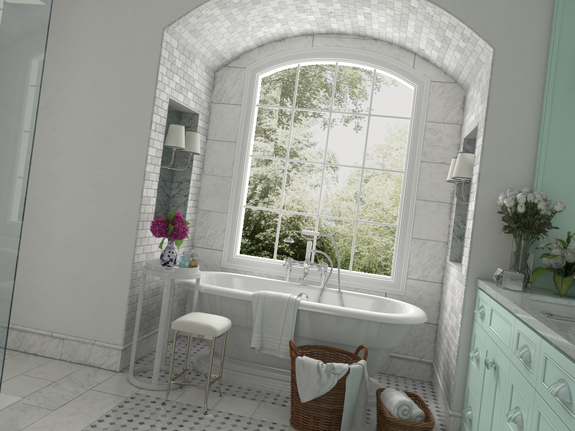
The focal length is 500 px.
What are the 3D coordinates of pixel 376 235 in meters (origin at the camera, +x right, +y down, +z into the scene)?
(1.75, 0.80, 9.78)

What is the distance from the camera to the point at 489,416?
2.66 meters

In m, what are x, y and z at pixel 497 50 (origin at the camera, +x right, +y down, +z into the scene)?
(1.47, -1.01, 3.48)

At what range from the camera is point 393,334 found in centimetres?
380

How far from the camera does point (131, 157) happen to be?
399 cm

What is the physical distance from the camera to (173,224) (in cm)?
391

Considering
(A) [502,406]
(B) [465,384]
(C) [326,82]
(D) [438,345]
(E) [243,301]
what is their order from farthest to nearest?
(C) [326,82] → (D) [438,345] → (E) [243,301] → (B) [465,384] → (A) [502,406]

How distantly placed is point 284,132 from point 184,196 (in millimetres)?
5589

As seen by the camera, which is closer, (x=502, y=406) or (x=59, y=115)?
(x=502, y=406)

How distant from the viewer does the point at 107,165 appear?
402 centimetres

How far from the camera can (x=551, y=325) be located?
78.2 inches

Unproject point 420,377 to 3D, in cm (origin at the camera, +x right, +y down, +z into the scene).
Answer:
(124, 171, 464)

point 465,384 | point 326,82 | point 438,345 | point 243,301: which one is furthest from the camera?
point 326,82

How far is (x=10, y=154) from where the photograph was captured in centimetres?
263

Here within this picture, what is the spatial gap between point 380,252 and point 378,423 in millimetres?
6532

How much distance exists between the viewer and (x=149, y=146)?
396cm

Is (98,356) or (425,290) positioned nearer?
(98,356)

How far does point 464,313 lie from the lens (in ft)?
11.3

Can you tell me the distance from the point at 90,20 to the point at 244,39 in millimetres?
1389

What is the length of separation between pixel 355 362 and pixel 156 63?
9.00ft

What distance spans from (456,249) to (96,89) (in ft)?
10.9

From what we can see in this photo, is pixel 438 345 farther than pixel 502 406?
Yes

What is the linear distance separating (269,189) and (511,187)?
708 centimetres
